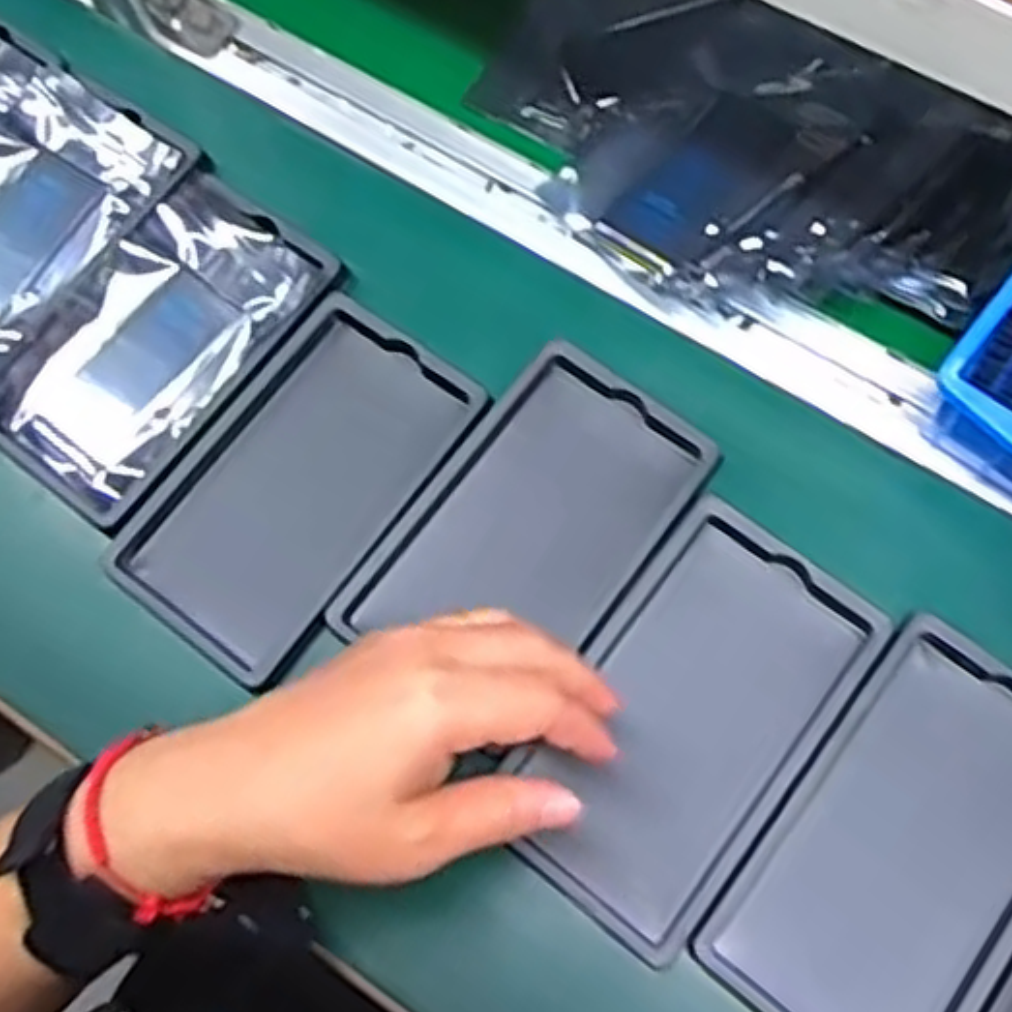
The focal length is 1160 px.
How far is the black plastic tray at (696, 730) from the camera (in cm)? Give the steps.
Edges: (805, 558), (567, 892)
Real size ≈ 16.2 cm
Size in pixels = √((805 - 567)² + (892 - 558)²) = 410 px
Depth = focal length × real size / size in pixels = 1160 × 16.2 / 410 = 45.8 cm
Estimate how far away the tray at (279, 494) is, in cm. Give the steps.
Edges: (413, 344), (181, 633)
Real size ≈ 16.1 cm
Size in pixels = √((413 - 181)² + (633 - 344)²) = 371 px
Depth = focal length × real size / size in pixels = 1160 × 16.1 / 371 = 50.3 cm
